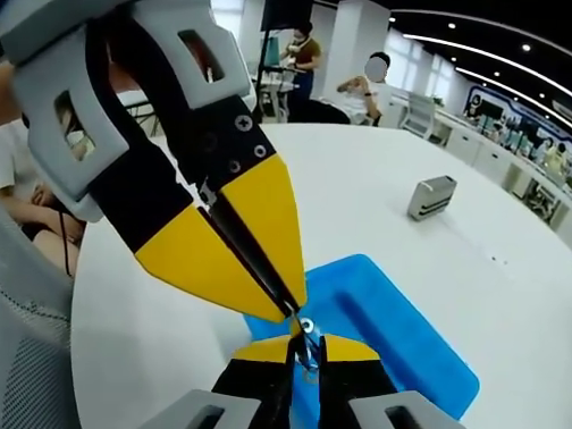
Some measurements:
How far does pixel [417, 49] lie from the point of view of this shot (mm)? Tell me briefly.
From the lens, pixel [417, 49] is about 3520 mm away.
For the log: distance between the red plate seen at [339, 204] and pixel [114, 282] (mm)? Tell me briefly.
I can't see the red plate here.
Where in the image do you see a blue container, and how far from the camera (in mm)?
[393, 344], 177 mm
